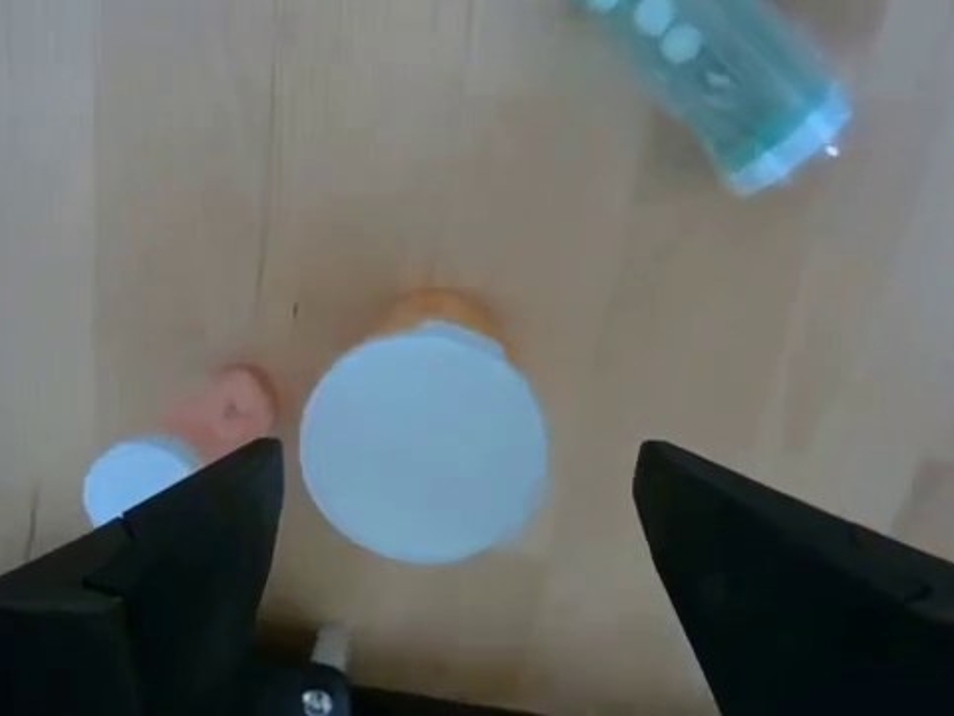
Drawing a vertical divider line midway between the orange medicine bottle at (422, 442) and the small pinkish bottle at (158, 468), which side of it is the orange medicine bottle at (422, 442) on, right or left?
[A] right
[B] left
A
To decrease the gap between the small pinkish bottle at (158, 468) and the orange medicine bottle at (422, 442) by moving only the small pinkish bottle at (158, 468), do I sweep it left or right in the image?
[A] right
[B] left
A
